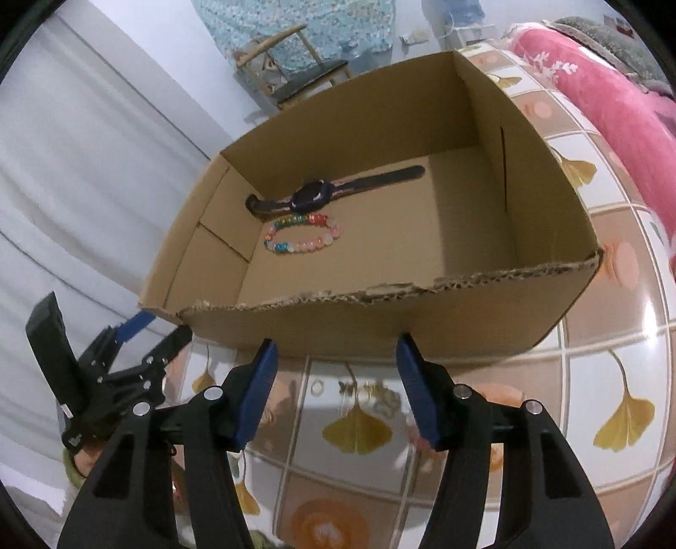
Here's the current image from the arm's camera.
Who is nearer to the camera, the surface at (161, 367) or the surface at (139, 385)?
surface at (139, 385)
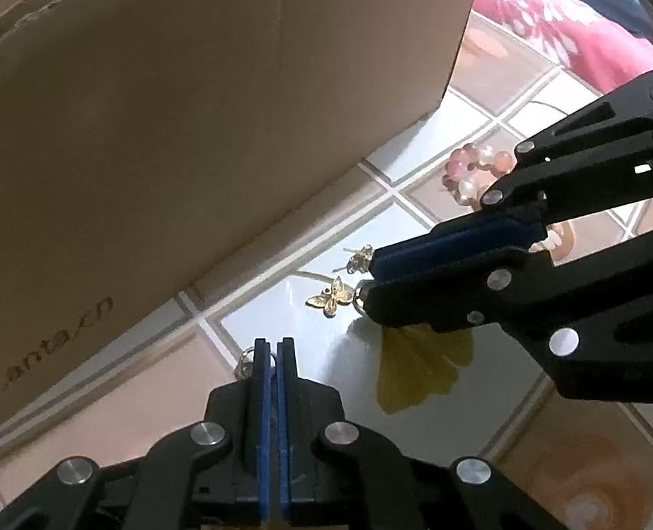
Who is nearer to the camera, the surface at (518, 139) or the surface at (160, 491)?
surface at (160, 491)
